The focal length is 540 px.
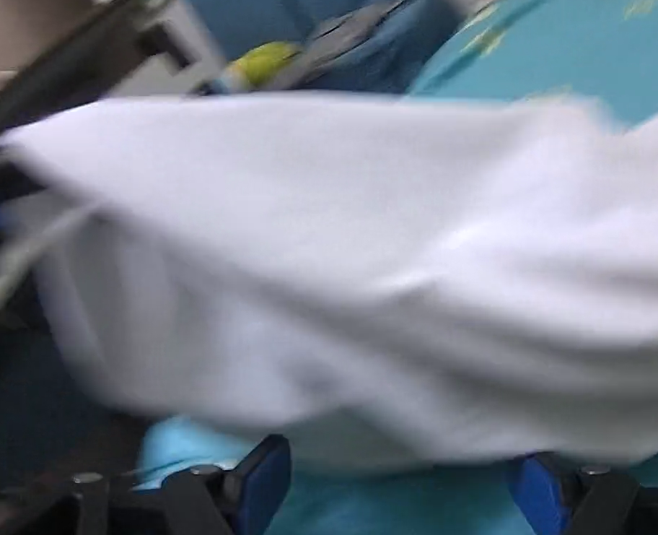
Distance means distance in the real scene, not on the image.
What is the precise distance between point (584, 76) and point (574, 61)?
0.049 metres

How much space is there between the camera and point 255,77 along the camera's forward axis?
1243 mm

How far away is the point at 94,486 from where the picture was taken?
0.271 feet

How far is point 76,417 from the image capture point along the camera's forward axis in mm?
1091

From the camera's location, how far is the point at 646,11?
0.473 metres

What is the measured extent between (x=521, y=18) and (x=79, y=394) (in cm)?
113.2

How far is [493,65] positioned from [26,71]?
63.9cm

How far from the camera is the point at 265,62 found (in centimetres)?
122.9

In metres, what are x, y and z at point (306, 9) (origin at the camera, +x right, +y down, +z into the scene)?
(-0.076, -0.705, 1.352)

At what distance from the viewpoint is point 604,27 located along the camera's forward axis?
499mm

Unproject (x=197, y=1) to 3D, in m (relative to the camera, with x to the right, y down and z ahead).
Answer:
(-0.417, -0.810, 1.464)

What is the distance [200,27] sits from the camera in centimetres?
152.8

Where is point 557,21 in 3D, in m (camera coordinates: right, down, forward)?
(0.275, -0.318, 0.583)

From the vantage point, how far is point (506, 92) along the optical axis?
0.514 meters

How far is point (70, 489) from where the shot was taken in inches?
3.18
